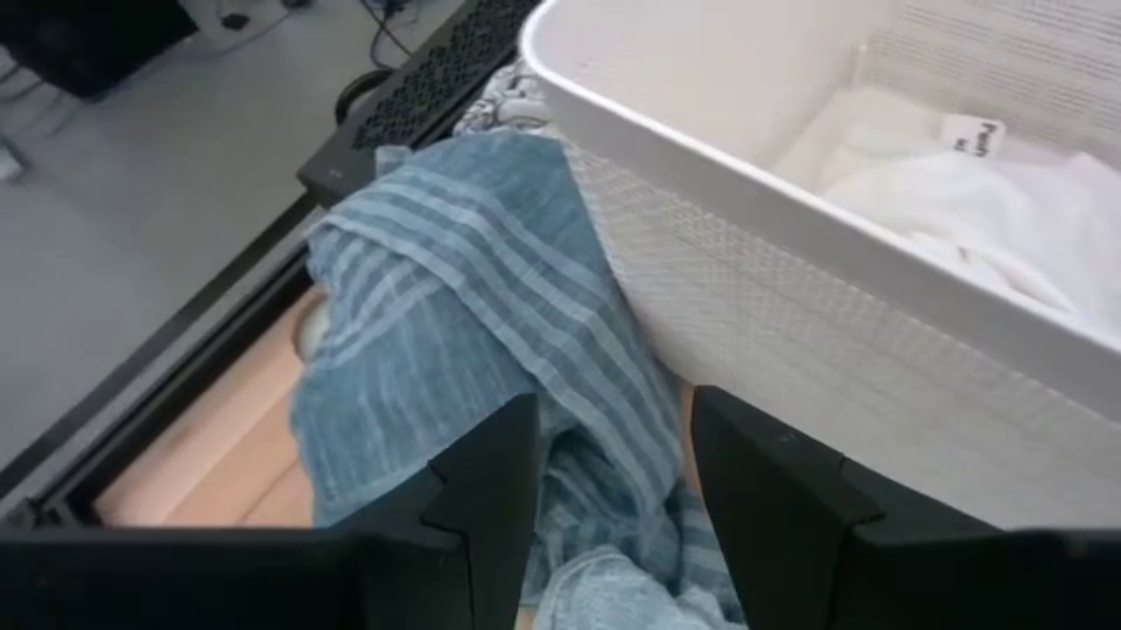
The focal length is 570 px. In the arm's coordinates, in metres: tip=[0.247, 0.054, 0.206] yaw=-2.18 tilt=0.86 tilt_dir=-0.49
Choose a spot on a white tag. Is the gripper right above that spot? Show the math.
White tag: at (974, 133)
Spot straight below the gripper: (639, 547)
Gap right in the picture: about 0.235 m
Gap up in the picture: about 0.252 m
Picture right, in the arm's axes = (cos(yaw), sin(yaw)) = (cos(-2.18), sin(-2.18)) = (-0.572, -0.820)
Picture up, in the arm's axes = (-sin(yaw), cos(yaw)) = (0.820, -0.572)
Move = gap right * picture right + gap up * picture up = 0.235 * (-0.572, -0.820) + 0.252 * (0.820, -0.572) = (0.072, -0.337) m
Target = tip + move = (0.247, 0.054) + (0.072, -0.337) = (0.319, -0.283) m
Distance to move = sqrt(0.072^2 + (-0.337)^2) = 0.345 m
Lined up (within 0.02 m)? 0.345 >= 0.02, so no
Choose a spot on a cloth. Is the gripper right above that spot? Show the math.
Cloth: at (480, 315)
Spot straight below the gripper: (639, 547)
Gap right in the picture: about -0.062 m
Gap up in the picture: about 0.086 m
Picture right, in the arm's axes = (cos(yaw), sin(yaw)) = (cos(-2.18), sin(-2.18)) = (-0.572, -0.820)
Picture up, in the arm's axes = (-sin(yaw), cos(yaw)) = (0.820, -0.572)
Move = gap right * picture right + gap up * picture up = -0.062 * (-0.572, -0.820) + 0.086 * (0.820, -0.572) = (0.106, 0.002) m
Target = tip + move = (0.247, 0.054) + (0.106, 0.002) = (0.353, 0.056) m
Distance to move = sqrt(0.106^2 + 0.002^2) = 0.106 m
Lined up (within 0.02 m)? 0.106 >= 0.02, so no
